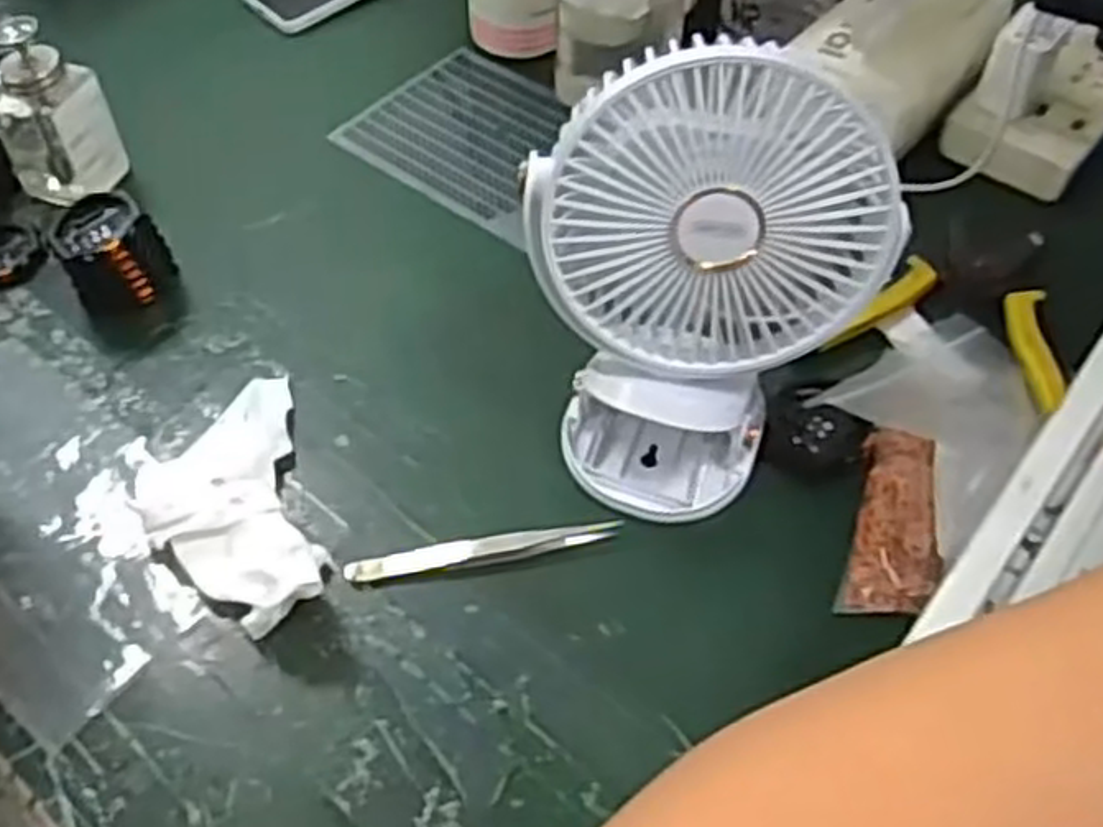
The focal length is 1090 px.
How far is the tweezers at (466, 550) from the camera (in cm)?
50.8
